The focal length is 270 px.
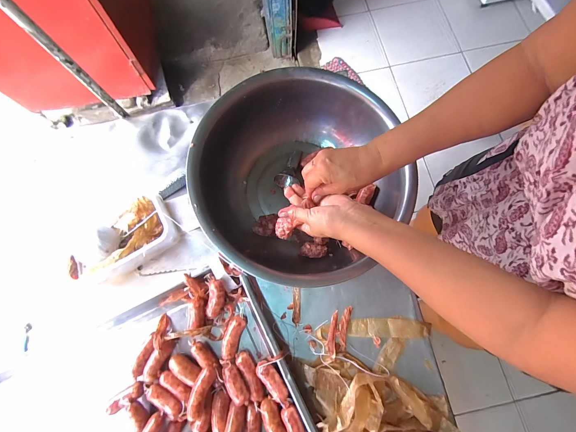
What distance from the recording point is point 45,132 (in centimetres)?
153.0

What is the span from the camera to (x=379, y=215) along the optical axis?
1.215 feet

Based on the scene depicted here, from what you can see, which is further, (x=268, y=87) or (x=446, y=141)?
(x=268, y=87)

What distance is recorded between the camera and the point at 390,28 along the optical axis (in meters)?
1.54

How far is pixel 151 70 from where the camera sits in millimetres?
1531

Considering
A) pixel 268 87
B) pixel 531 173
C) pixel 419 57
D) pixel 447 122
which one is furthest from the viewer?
pixel 419 57

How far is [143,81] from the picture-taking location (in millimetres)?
1333

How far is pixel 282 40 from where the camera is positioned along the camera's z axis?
4.751ft

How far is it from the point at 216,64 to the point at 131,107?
1.783 ft

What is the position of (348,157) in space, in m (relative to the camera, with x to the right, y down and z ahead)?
(0.086, -0.084, 0.388)

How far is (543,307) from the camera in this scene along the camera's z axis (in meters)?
0.26

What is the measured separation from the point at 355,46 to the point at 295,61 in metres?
0.34

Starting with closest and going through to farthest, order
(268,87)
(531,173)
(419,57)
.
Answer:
(531,173) → (268,87) → (419,57)

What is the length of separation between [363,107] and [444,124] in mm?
194

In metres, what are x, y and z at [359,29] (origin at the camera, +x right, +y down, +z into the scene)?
(0.410, -1.062, 1.544)

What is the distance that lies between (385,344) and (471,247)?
0.756 ft

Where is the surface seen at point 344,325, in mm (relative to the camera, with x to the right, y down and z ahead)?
(107, 206, 515)

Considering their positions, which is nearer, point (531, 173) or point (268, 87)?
point (531, 173)

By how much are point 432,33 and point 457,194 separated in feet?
4.94

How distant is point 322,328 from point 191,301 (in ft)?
0.81

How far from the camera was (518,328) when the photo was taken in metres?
0.26

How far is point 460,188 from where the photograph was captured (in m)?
0.48

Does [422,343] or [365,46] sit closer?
[422,343]
